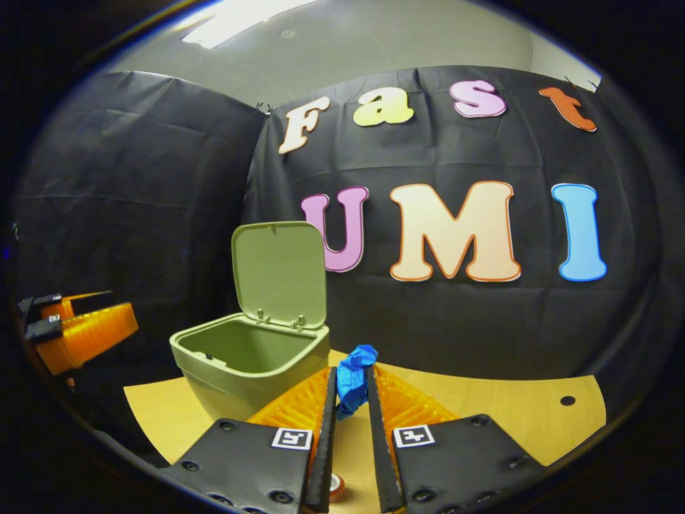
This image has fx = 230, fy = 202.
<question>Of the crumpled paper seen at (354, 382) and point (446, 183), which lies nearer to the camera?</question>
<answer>The crumpled paper seen at (354, 382).</answer>
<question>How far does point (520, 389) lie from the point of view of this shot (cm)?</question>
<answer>Around 39.2 cm.</answer>
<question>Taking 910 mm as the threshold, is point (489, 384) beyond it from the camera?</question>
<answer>No.</answer>
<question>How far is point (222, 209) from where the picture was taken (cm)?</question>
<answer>Around 92.5 cm.</answer>
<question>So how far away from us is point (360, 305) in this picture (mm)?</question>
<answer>Around 723 mm.</answer>
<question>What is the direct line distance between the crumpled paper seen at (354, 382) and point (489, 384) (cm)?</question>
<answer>Around 65.5 cm.</answer>
